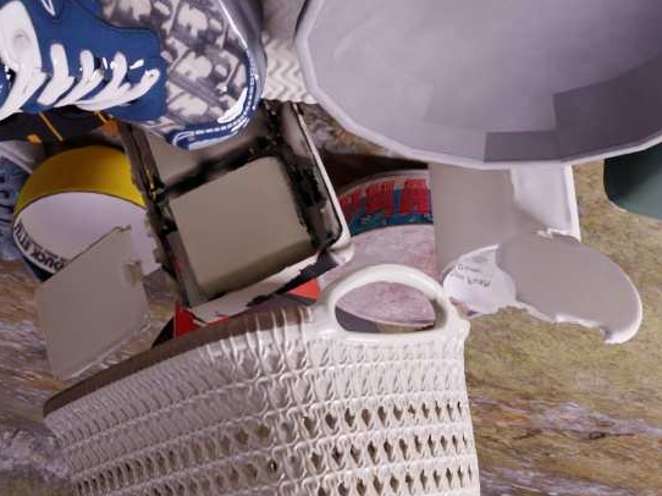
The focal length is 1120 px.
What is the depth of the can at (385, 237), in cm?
74.7
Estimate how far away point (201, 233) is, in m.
0.576
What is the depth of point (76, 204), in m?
0.784
